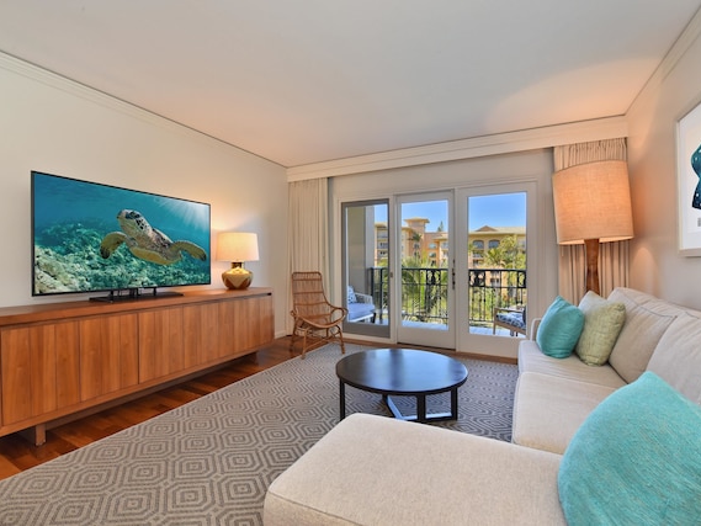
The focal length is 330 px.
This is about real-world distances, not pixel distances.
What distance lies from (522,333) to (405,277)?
1.49 m

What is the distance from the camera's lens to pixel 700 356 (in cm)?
122

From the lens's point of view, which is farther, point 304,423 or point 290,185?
point 290,185

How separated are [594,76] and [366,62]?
1732 mm

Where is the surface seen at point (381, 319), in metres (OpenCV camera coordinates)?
(0.43, 0.77, 4.43)

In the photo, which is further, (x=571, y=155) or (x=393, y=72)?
(x=571, y=155)

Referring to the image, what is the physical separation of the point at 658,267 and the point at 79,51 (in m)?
4.28

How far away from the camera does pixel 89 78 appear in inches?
99.5

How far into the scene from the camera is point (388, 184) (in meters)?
4.30

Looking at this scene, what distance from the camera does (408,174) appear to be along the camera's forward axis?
417cm

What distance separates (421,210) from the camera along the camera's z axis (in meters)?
4.13

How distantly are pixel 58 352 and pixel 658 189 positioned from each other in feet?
13.7

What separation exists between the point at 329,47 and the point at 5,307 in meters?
2.72

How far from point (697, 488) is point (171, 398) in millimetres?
3060

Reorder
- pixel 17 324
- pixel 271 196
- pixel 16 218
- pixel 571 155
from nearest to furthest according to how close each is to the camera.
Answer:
pixel 17 324 < pixel 16 218 < pixel 571 155 < pixel 271 196

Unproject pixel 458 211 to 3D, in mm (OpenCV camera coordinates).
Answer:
(1294, -614, 3852)

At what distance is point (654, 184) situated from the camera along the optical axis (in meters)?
2.37

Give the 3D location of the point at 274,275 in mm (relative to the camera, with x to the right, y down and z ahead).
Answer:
(-1060, 172, 4653)

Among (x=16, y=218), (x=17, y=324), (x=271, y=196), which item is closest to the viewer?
(x=17, y=324)

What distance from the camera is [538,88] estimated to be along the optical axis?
8.47 ft

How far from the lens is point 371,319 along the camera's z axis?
14.8 feet

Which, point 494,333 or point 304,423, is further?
point 494,333

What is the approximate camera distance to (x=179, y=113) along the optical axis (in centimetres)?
312
